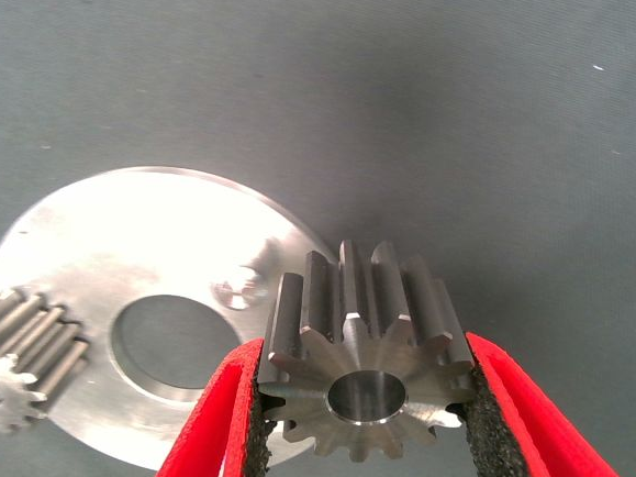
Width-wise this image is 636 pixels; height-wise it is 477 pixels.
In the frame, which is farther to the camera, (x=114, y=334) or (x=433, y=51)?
(x=114, y=334)

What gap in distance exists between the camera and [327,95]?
0.408ft

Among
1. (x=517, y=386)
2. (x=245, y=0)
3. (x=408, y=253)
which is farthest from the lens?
(x=408, y=253)

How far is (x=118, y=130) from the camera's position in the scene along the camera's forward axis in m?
0.130

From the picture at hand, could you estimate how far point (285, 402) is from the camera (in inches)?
3.21

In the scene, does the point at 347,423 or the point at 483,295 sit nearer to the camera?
the point at 347,423

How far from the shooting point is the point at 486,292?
0.149m

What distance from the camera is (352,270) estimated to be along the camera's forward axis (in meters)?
0.085

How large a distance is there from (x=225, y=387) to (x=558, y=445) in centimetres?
5.6

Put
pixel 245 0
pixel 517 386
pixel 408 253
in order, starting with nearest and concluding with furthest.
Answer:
pixel 517 386
pixel 245 0
pixel 408 253

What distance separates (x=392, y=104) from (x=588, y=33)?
0.185 feet

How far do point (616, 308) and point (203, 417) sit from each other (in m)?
0.150

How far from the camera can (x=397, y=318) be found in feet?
0.237

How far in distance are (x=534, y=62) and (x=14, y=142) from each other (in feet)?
0.520

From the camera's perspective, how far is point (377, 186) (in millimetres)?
135

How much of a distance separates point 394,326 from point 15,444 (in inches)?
8.03

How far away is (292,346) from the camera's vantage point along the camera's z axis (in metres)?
0.077

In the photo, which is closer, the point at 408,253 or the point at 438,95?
the point at 438,95

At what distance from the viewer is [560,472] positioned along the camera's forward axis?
0.063m

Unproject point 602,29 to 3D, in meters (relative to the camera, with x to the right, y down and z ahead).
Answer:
(0.078, -0.058, 0.115)

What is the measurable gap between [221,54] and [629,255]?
14.7cm

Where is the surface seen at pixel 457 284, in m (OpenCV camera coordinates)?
(0.049, 0.016, 0.148)

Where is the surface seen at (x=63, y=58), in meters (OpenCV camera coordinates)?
(-0.074, -0.052, 0.123)
